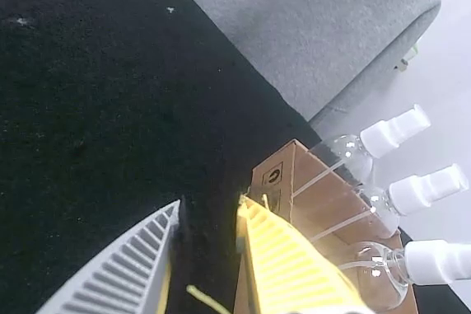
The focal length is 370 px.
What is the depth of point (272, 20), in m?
0.605
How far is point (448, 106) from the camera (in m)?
1.431
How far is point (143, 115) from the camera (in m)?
0.284
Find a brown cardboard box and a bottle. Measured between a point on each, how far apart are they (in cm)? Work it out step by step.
Brown cardboard box: at (291, 166), depth ≈ 29.7 cm
Bottle: at (351, 152), depth ≈ 28.1 cm
Difference in the image plane ≈ 4.4 cm
Depth difference = 29.7 - 28.1 = 1.6 cm
Distance = √(difference in the image plane² + depth difference²) = √(4.4² + 1.6²) = 4.7 cm
